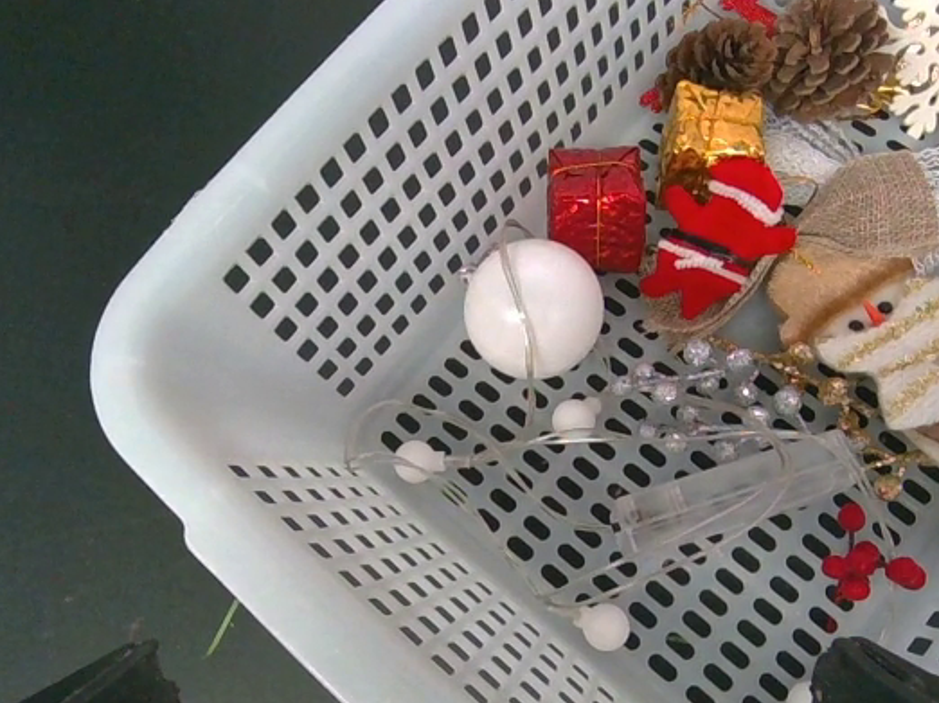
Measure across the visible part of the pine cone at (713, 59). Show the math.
Real size ≈ 3.8 cm
Edges: (668, 68), (775, 48)
Size in the image = √((775 − 668)² + (68 − 48)²) = 109 px
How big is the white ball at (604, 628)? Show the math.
Real size ≈ 1.6 cm
Edges: (580, 628), (628, 628)
Size in the image = 628 − 580 = 48 px
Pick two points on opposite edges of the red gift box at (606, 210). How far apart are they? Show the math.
Real size ≈ 3.3 cm
Edges: (549, 210), (644, 210)
Size in the image = 644 − 549 = 95 px
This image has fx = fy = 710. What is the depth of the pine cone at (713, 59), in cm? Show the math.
Distance = focal length × real size / size in the image = 710 × 3.8 / 109 = 24.8 cm
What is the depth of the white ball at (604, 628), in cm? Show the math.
Distance = focal length × real size / size in the image = 710 × 1.6 / 48 = 23.7 cm
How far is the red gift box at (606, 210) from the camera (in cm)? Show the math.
Distance = focal length × real size / size in the image = 710 × 3.3 / 95 = 24.7 cm
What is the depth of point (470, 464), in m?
0.259
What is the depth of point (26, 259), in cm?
31.6
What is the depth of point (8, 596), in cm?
27.7
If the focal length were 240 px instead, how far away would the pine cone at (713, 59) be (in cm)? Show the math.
Distance = focal length × real size / size in the image = 240 × 3.8 / 109 = 8.4 cm
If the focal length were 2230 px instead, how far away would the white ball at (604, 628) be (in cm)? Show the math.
Distance = focal length × real size / size in the image = 2230 × 1.6 / 48 = 74.3 cm
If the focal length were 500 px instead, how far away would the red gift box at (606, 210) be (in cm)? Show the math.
Distance = focal length × real size / size in the image = 500 × 3.3 / 95 = 17.4 cm
